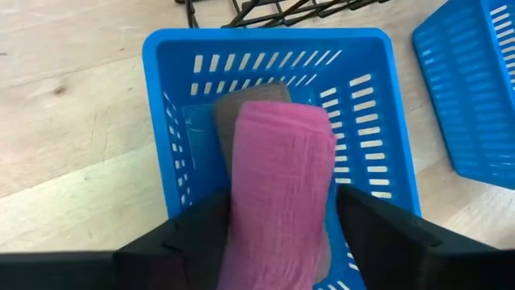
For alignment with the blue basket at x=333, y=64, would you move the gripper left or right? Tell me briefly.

Should be right.

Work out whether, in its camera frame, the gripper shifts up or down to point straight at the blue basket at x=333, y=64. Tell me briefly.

Camera frame says up.

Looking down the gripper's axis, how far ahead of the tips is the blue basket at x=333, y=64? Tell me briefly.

Looks like 2 inches.

